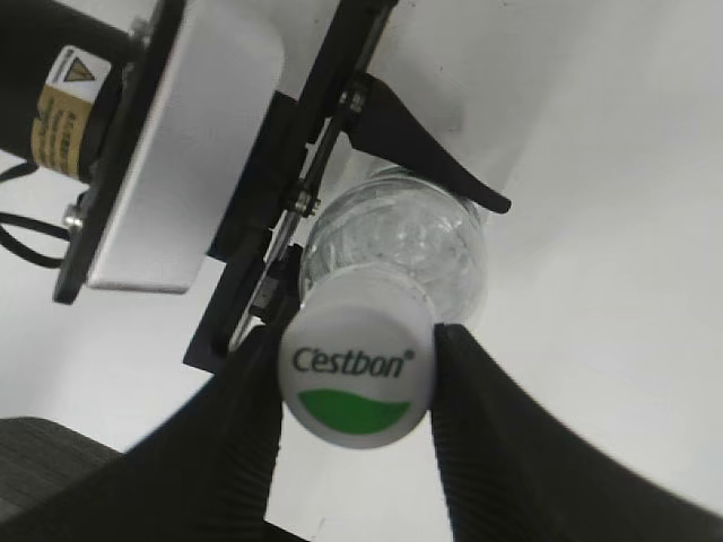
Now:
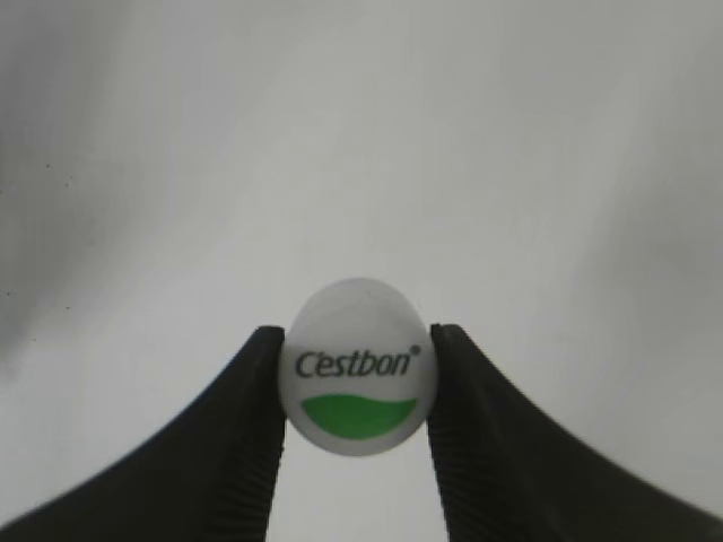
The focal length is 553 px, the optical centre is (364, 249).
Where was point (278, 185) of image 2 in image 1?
out of view
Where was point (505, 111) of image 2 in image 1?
out of view
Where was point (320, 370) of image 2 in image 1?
moved
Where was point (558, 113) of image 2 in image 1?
out of view
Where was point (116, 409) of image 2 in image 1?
[620, 352]
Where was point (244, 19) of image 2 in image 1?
out of view
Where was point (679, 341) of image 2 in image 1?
out of view
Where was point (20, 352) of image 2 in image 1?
[529, 293]
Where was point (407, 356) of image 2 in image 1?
moved
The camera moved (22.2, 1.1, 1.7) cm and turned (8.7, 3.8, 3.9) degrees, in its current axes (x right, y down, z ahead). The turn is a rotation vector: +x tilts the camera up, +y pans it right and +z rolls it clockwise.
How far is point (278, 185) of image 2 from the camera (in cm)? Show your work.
Match in image 1: out of view, so can't triangulate
Depth ≈ 23.0 cm
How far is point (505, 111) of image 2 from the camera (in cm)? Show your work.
Match in image 1: out of view, so can't triangulate
Depth ≈ 21.6 cm
